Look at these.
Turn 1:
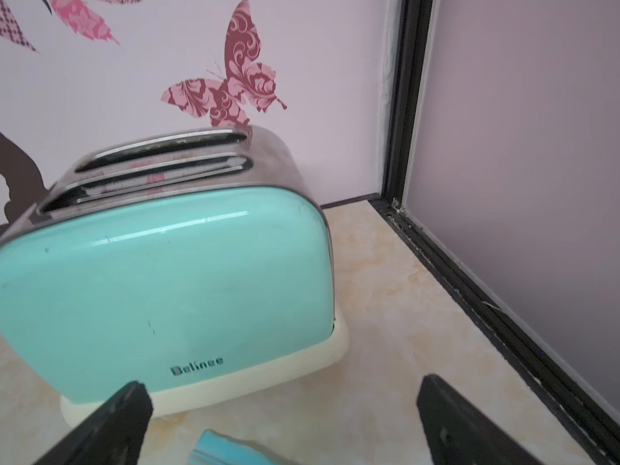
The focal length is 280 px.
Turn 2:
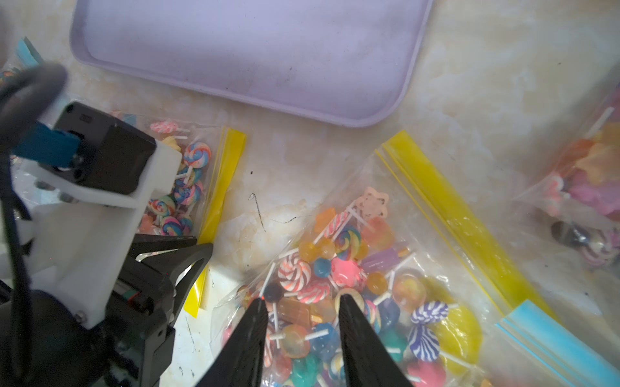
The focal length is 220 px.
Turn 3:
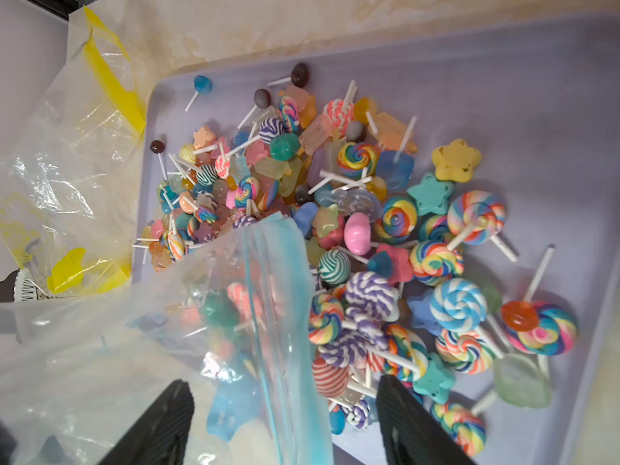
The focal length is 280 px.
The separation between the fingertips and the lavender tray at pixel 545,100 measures 0.183 metres.
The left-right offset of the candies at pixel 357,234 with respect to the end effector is 0.041 metres to the right.
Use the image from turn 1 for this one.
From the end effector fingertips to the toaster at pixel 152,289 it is 0.137 metres.
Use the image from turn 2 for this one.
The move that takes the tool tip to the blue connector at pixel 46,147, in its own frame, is 0.107 metres to the left, 0.062 metres up and 0.024 metres forward.
